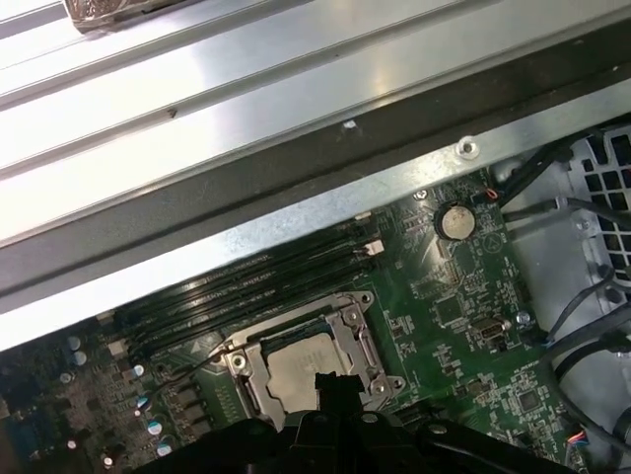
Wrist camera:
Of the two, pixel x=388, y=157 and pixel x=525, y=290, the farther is pixel x=525, y=290.
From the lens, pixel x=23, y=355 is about 22 centimeters away.
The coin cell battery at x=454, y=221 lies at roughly 23 centimeters from the camera.
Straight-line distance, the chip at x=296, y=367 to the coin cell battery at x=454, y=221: 13 centimeters.
